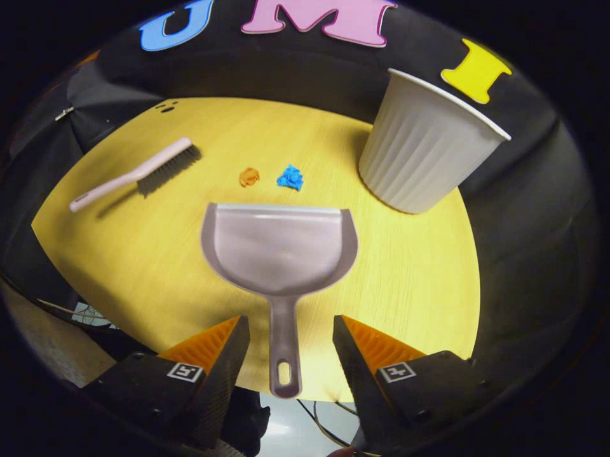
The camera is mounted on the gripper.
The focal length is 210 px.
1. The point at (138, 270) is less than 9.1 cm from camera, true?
no
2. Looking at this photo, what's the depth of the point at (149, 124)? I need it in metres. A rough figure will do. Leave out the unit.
0.44
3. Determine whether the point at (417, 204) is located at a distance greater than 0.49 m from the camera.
no
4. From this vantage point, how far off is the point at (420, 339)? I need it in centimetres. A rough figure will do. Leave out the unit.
23
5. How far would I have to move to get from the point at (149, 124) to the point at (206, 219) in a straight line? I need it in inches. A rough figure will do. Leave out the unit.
23
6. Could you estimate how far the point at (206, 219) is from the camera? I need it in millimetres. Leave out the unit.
250
